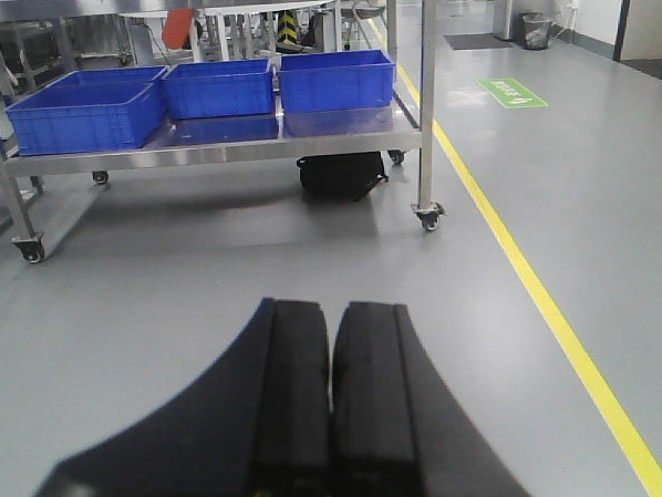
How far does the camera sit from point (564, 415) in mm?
1273

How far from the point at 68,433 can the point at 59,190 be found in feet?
4.959

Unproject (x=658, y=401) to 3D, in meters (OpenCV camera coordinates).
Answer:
(0.750, 0.349, 1.306)

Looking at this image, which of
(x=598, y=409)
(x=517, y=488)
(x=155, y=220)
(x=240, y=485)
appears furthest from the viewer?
(x=155, y=220)

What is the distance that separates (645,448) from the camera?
47.03 inches

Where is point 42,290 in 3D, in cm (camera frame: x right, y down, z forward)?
(-92.9, 13.5, 177.3)

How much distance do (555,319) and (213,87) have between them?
56.30 inches

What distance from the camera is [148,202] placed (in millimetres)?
2314

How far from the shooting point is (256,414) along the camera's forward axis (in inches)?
3.25

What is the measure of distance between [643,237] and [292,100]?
133.9 centimetres

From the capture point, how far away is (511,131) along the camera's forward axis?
2.888 m

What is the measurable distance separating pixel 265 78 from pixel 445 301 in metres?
1.081

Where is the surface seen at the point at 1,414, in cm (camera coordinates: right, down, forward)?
(-78.5, 39.5, 132.4)

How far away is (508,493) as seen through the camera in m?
0.074

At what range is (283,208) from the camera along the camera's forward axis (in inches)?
86.78

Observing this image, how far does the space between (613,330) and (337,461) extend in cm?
164.0

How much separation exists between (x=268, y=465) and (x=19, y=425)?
1.466 meters

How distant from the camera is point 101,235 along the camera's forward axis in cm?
208.0

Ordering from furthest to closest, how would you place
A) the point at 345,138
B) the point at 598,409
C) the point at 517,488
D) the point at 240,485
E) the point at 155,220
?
1. the point at 155,220
2. the point at 345,138
3. the point at 598,409
4. the point at 517,488
5. the point at 240,485

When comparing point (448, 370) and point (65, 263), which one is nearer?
point (448, 370)

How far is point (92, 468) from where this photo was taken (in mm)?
68

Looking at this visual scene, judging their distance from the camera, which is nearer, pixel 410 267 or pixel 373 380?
pixel 373 380

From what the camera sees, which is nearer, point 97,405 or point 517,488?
point 517,488
